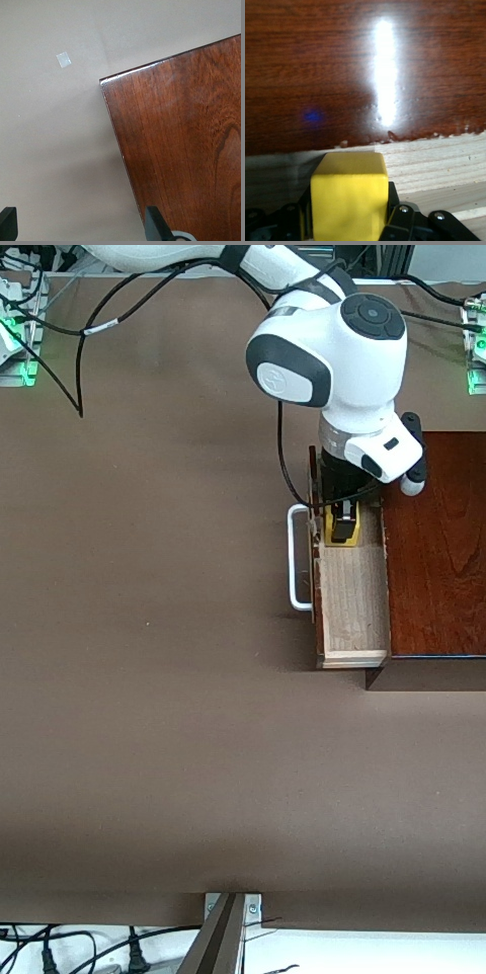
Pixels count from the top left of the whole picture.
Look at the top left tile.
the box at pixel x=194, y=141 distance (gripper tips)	20.9 centimetres
